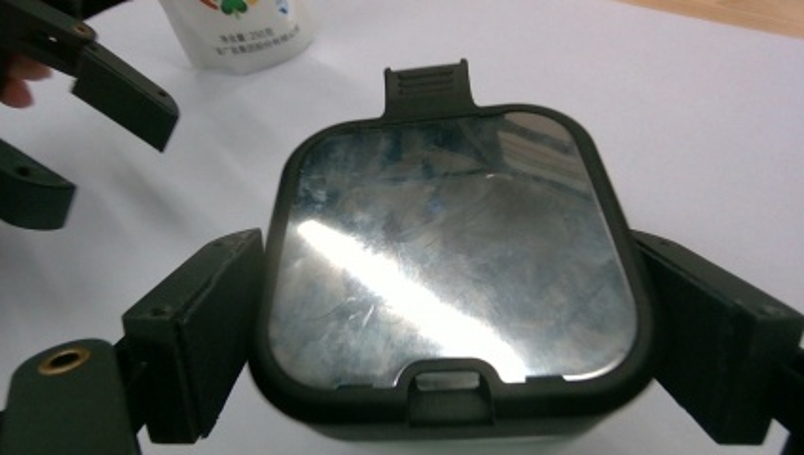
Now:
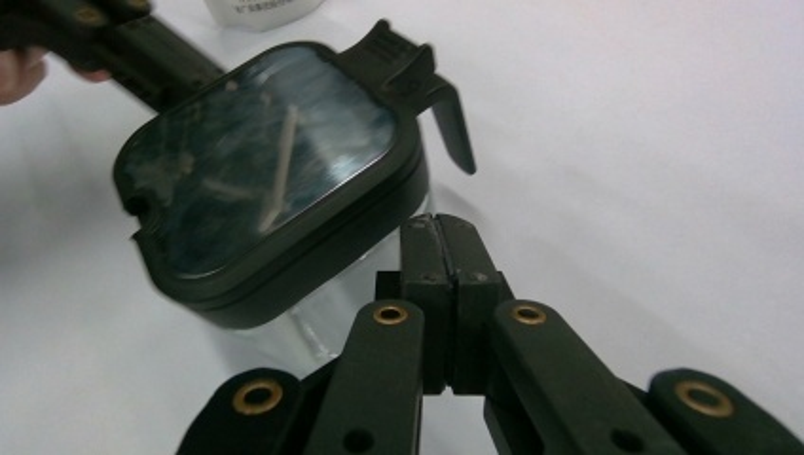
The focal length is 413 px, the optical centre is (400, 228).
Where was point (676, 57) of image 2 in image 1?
[692, 112]
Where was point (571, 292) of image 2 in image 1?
hidden
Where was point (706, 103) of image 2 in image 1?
[734, 160]
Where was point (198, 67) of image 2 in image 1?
moved
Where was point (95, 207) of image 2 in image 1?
[51, 281]
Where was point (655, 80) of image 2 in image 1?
[677, 135]
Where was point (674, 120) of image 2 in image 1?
[706, 177]
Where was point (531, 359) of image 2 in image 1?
on the gripper
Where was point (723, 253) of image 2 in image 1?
hidden
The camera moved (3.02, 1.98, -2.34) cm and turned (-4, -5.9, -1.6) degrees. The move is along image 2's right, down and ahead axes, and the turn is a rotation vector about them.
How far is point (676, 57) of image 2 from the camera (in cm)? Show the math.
Match in image 1: (692, 112)
Lens distortion: small
With the camera's turn undone = (692, 112) rotated by (4, 5.9, 1.6) degrees = (773, 78)
Disparity in x = 773 - 676 = 97 px
Pixels from centre = 773 - 400 = 373 px
Depth = (focal length × move right - pixels from centre × move ahead) / disparity = (413 × 3.02 - 373 × (-2.34)) / 97 = (1247.26 - (-872.82)) / 97 = 2120.08 / 97 = 21.9 cm
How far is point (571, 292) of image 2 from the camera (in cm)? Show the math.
Match in image 1: hidden, so can't triangulate
Estimated depth ≈ 15.8 cm
